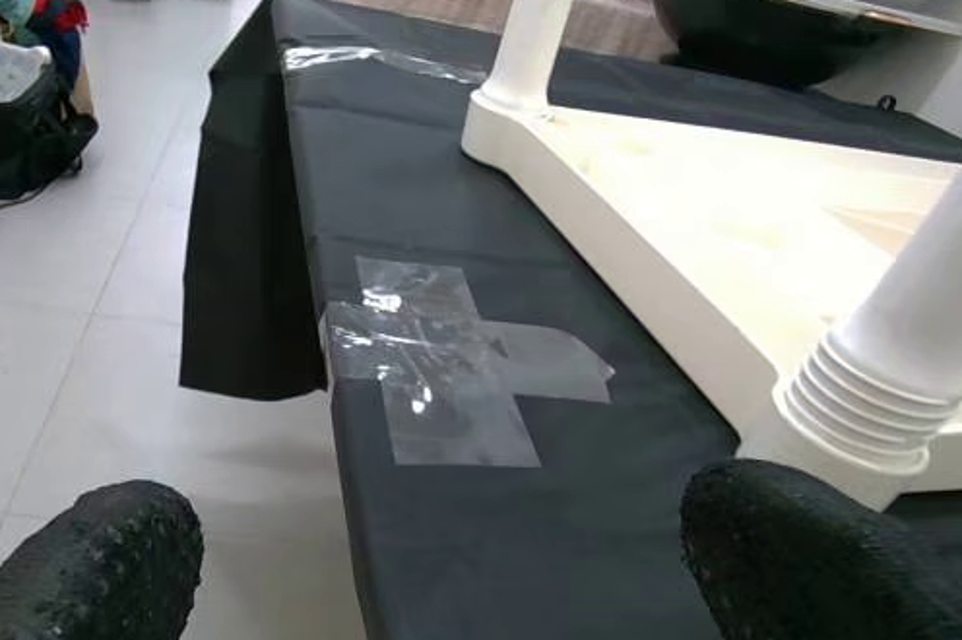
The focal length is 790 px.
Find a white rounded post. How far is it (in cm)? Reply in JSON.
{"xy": [542, 8], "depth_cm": 45.2}
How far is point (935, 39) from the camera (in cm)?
105.2
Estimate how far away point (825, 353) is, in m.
0.29
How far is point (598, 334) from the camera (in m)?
0.38
